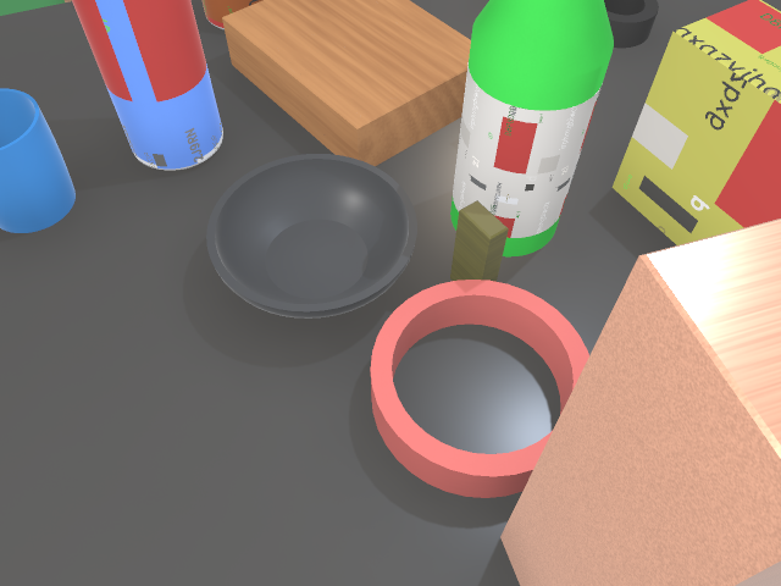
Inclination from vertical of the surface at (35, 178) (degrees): 2
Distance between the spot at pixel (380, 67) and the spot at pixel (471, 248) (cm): 14.2
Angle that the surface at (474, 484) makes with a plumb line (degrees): 0
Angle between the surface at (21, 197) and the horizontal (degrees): 87
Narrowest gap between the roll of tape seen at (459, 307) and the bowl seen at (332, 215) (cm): 1.0
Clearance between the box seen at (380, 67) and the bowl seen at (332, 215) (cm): 1.7
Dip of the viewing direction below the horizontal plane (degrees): 54
